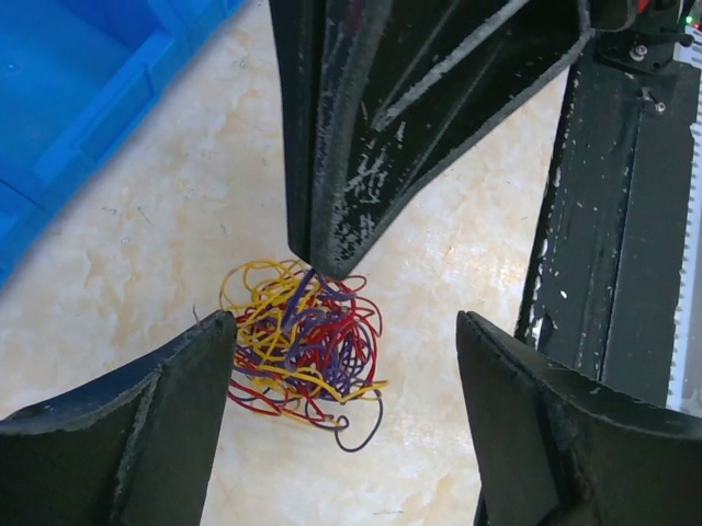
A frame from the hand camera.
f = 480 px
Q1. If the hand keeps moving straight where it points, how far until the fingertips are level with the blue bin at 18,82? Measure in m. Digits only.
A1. 0.247

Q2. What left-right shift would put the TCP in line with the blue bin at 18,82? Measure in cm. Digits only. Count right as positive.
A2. -24.5

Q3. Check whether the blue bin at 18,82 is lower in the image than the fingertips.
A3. no

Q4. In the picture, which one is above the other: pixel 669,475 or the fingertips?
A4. the fingertips

